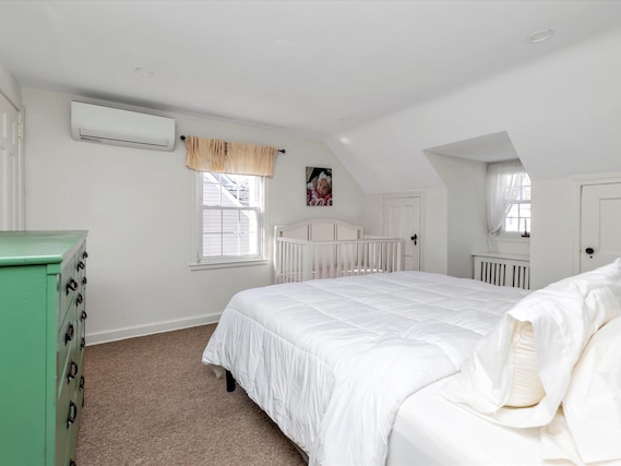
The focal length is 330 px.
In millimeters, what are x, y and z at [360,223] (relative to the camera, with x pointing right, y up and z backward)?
(767, 150, -5096)

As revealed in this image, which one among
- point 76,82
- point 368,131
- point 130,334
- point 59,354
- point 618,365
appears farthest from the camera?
point 368,131

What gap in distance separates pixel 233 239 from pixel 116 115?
67.7 inches

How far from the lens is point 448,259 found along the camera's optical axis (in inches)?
161

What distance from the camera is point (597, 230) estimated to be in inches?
116

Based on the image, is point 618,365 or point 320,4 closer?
point 618,365

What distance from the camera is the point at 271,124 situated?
13.0 ft

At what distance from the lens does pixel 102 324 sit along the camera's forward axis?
3.23 m

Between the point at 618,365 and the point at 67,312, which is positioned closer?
the point at 618,365

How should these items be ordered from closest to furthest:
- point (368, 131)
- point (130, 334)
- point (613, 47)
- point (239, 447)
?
1. point (239, 447)
2. point (613, 47)
3. point (130, 334)
4. point (368, 131)

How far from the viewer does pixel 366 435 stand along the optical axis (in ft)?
3.41

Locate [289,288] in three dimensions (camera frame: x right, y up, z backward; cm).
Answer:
(-14, -38, -230)

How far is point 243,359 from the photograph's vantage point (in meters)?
1.91

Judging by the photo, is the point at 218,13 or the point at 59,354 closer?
the point at 59,354

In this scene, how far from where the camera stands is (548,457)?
752 mm

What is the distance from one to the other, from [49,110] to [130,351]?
2.28 meters

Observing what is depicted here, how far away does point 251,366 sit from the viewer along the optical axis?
5.98 ft

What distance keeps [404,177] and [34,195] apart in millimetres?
3960

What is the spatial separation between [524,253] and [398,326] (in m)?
3.50

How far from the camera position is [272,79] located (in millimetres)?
2678

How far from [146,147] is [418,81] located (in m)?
2.64

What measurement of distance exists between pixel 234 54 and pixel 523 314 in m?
2.29

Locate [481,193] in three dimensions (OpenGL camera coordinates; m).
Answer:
(2.30, 0.53, -4.47)
